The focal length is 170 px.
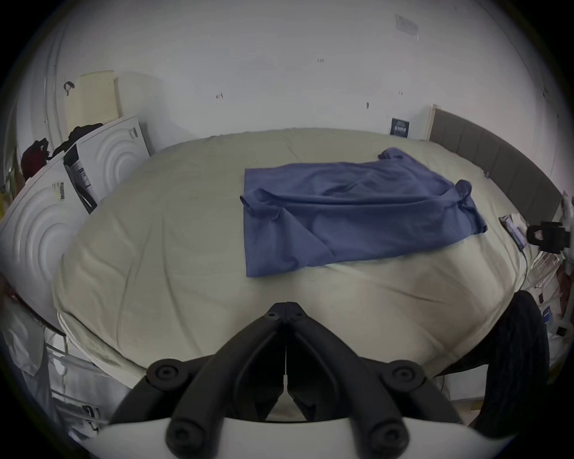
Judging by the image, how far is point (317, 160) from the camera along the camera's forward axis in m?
0.399

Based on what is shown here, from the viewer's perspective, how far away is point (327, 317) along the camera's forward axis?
0.165m

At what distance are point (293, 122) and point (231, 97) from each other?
1.798 ft

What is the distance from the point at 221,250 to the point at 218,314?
84mm

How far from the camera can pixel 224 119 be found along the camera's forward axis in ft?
2.305

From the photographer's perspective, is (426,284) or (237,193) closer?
(426,284)

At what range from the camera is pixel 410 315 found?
16.3cm

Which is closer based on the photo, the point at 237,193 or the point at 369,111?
the point at 237,193

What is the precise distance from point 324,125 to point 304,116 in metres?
0.326

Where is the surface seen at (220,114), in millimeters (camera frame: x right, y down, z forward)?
(-461, -795, 934)

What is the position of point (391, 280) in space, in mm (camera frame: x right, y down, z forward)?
(139, 68, 193)

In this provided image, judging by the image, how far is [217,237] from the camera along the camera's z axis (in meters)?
0.226

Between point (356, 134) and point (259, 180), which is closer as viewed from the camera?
point (259, 180)

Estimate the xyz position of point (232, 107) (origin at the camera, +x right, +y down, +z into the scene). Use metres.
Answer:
(-0.368, -0.818, 0.905)

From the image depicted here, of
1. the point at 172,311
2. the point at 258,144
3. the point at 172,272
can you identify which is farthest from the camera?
the point at 258,144

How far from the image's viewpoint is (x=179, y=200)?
272 millimetres

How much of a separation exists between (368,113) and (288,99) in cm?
54.1

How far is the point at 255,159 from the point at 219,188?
0.135m

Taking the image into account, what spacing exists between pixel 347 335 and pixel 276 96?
3.931ft

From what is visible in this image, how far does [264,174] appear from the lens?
13.08 inches

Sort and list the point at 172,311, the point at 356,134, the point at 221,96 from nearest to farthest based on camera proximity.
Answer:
the point at 172,311 < the point at 356,134 < the point at 221,96

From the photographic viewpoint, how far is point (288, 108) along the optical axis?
3.000 ft

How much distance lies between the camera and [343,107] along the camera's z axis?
2.904 feet
